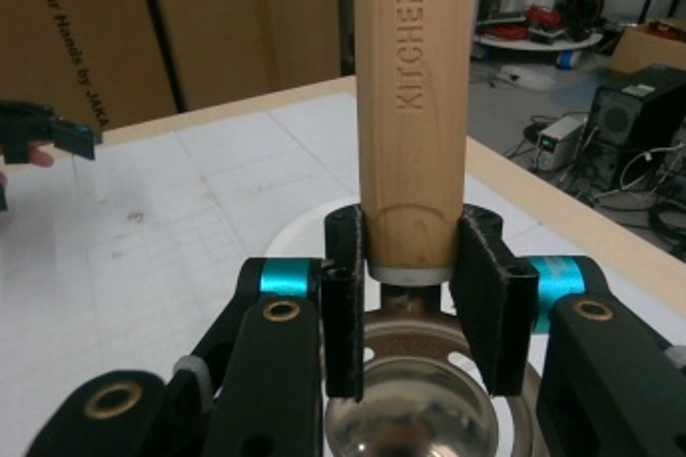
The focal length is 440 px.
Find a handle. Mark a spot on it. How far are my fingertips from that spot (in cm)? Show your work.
Where the fingertips would meet: pixel (398, 250), depth ≈ 11.2 cm
Handle: pixel (413, 18), depth ≈ 8.8 cm
Forward = object depth - fingertip depth = 8.8 - 11.2 = -2.4 cm
Right of the fingertips ≈ 0.1 cm
Down from the fingertips ≈ -4.8 cm
Distance = √(forward² + right² + down²) = √((-2.4)² + 0.1² + (-4.8)²) = 5.4 cm
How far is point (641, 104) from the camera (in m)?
1.336
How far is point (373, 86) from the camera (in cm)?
9.2
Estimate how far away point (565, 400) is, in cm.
6.5
